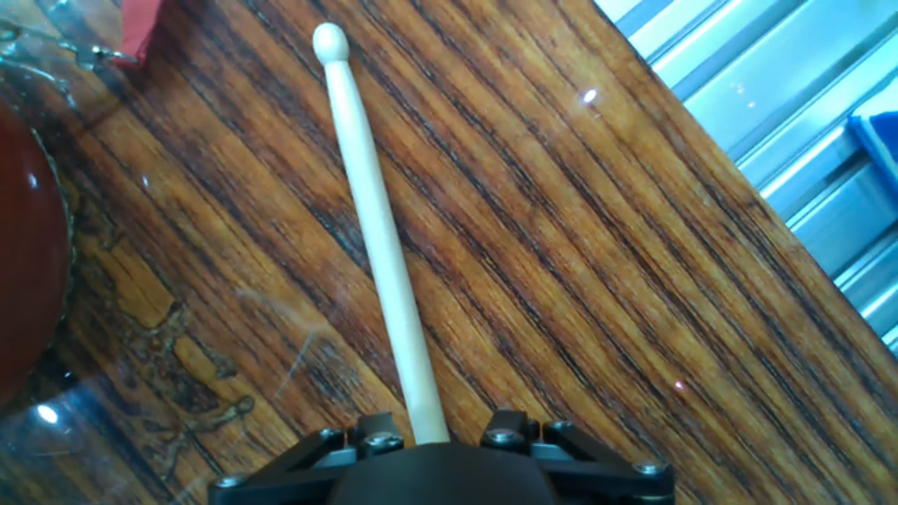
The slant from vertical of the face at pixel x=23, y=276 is 4°.
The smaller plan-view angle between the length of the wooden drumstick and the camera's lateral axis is 76°.
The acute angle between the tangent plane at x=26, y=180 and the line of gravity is 0°.
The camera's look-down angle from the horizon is 84°.
